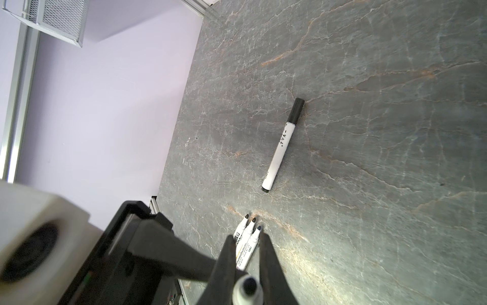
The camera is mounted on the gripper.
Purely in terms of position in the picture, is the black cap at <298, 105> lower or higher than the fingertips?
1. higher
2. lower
1.

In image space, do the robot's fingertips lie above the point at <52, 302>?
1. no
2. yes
2.

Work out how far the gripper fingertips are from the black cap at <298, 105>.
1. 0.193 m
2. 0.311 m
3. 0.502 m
1.

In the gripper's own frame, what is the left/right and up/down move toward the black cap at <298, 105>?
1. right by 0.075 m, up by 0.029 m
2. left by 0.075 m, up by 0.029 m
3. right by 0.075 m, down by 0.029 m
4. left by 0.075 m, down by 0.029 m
1.

